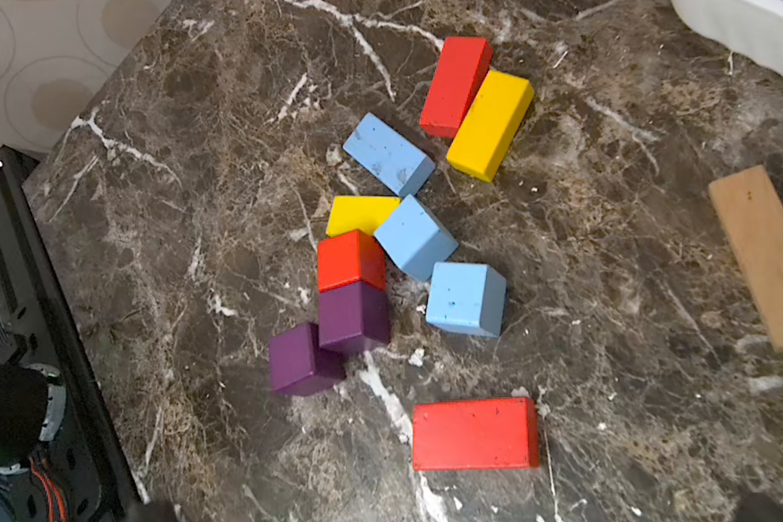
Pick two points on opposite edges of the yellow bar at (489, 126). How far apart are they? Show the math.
Actual size ≈ 6.2 cm
Edge pixels: (467, 174), (513, 76)
Size in pixels = √((513 - 467)² + (174 - 76)²) = 108 px
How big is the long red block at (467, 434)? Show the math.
Actual size ≈ 6.2 cm
Edge pixels: (412, 436), (536, 432)
Size in pixels = √((536 - 412)² + (436 - 432)²) = 124 px
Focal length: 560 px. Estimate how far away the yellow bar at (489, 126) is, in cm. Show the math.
Distance = focal length × actual size / size in pixels = 560 × 6.2 / 108 = 32.1 cm
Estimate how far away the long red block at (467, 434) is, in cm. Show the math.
Distance = focal length × actual size / size in pixels = 560 × 6.2 / 124 = 28.0 cm
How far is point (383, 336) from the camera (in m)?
0.32
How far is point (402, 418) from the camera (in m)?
0.30
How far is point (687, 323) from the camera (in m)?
0.26
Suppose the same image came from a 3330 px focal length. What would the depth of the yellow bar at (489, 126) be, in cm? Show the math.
Distance = focal length × actual size / size in pixels = 3330 × 6.2 / 108 = 191.2 cm
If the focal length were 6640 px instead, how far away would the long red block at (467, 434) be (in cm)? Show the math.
Distance = focal length × actual size / size in pixels = 6640 × 6.2 / 124 = 332.0 cm
